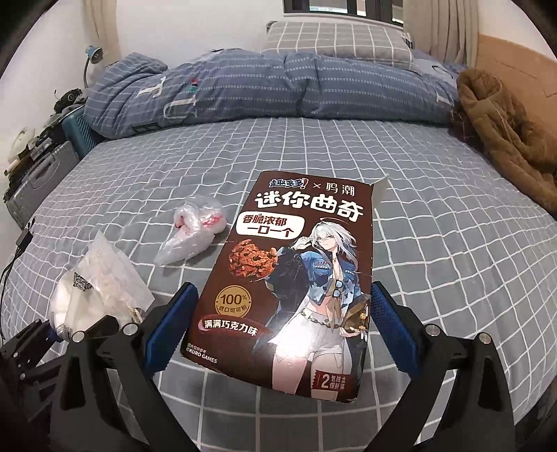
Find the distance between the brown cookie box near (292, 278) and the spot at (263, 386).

Roughly 5.7 cm

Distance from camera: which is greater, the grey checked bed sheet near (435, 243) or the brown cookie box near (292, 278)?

The grey checked bed sheet

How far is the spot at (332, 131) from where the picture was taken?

Roughly 53.7 cm

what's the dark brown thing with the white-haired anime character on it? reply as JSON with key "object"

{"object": "cookie box"}

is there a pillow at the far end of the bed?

Yes, there is.

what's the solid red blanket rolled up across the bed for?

The rolled-up blanket across the bed is blue-grey and striped, not solid red, and its purpose isn't clear from the photo.

